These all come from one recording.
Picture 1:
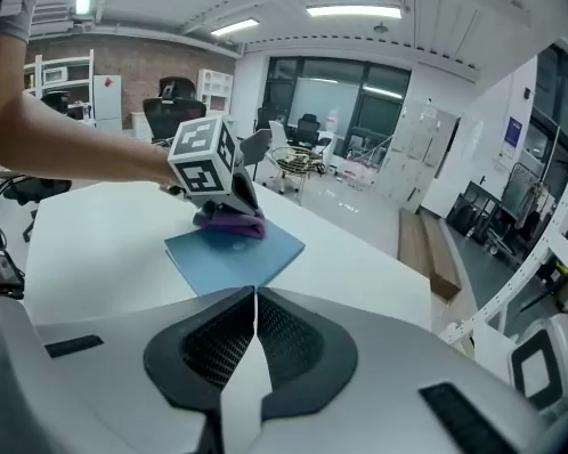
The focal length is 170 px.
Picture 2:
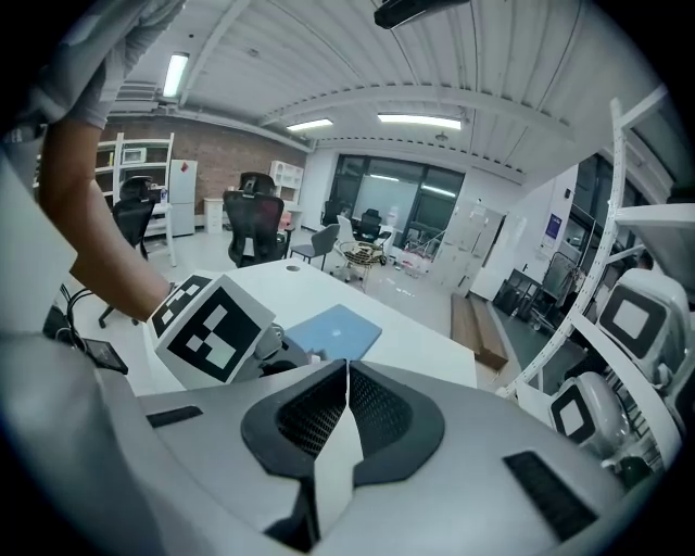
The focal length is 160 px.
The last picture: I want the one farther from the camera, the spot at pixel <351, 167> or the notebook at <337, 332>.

the spot at pixel <351, 167>

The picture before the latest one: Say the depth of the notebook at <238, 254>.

282 mm

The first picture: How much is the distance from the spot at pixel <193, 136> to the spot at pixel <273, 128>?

1868 mm

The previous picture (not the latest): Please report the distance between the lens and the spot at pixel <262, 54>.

3120 mm

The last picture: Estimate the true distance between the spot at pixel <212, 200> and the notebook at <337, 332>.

4107 mm

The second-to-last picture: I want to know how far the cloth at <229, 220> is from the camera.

291 mm

